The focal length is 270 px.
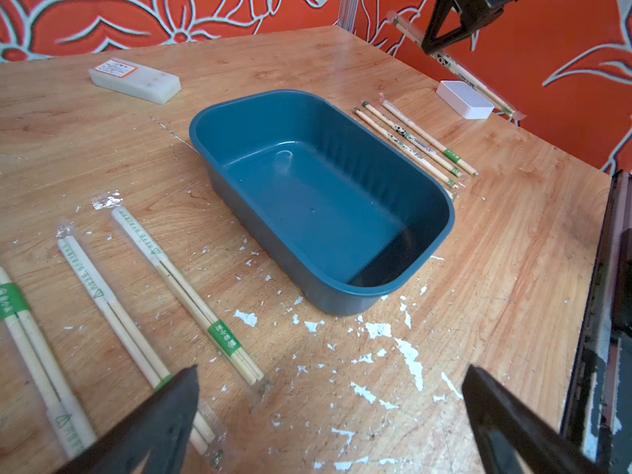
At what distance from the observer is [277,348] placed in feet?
0.685

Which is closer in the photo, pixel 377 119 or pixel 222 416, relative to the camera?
pixel 222 416

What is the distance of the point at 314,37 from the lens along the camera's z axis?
620 mm

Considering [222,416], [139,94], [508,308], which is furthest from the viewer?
[139,94]

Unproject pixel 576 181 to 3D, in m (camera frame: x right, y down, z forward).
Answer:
(0.450, -0.089, 0.434)

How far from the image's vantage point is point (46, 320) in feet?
0.646

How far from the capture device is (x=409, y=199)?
0.922ft

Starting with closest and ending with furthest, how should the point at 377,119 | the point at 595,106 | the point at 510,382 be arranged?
the point at 510,382, the point at 377,119, the point at 595,106

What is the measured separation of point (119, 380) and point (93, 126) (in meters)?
0.283

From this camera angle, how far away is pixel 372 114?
446 mm

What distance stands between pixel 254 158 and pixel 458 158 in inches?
12.15

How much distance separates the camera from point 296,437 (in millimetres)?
178

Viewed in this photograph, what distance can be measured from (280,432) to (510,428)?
0.153m

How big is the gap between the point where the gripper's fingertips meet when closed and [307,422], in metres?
0.112

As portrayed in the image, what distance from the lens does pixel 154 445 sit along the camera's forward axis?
81mm

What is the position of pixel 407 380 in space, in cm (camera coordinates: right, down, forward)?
(7.2, 10.6, 20.9)

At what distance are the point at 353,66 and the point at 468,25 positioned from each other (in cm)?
29.5

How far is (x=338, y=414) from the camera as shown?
0.189 m

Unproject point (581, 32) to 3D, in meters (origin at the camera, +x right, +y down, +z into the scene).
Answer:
(0.491, -0.355, 0.456)

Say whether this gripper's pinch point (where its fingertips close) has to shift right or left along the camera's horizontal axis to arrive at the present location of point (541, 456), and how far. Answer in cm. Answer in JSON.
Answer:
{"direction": "right", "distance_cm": 4.5}

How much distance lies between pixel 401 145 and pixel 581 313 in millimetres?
288

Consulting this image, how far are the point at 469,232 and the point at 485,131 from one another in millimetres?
284

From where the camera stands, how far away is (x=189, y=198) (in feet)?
0.917

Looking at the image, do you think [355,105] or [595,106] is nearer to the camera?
[355,105]

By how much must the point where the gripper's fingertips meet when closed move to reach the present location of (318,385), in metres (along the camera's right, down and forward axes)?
(-0.002, 0.054, 0.101)

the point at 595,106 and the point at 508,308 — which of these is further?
the point at 595,106

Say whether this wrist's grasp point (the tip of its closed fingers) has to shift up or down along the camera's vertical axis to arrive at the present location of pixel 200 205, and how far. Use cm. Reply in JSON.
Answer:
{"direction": "up", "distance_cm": 7.8}
